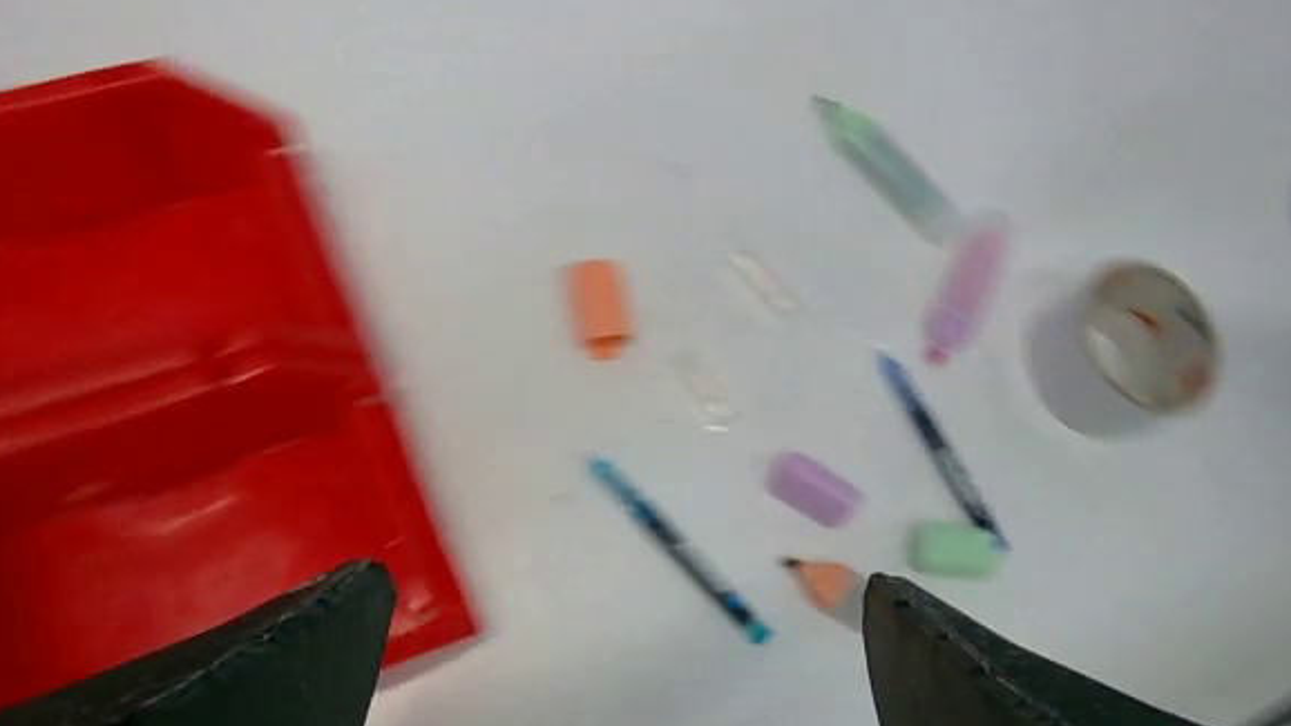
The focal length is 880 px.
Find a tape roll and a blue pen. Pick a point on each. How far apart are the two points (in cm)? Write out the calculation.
Tape roll: pixel (1126, 354), depth ≈ 49.9 cm
Blue pen: pixel (604, 470), depth ≈ 40.8 cm
Difference across the image ≈ 30.2 cm
Depth difference = 49.9 - 40.8 = 9.1 cm
Straight-line distance = sqrt(difference across the image^2 + depth difference^2) = sqrt(30.2^2 + 9.1^2) = 31.5 cm
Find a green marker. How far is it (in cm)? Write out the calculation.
Pixel: (858, 137)
Edge pixels: (820, 96), (953, 235)
Apparent span = sqrt((953 - 820)^2 + (235 - 96)^2) = 192 px
Physical span ≈ 10.7 cm
Depth = focal length * physical span / apparent span = 880 * 10.7 / 192 = 49.0 cm
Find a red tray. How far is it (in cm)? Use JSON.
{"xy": [173, 447], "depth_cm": 33.2}
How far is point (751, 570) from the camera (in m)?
0.416
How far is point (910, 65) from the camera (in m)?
0.512
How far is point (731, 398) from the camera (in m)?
0.433
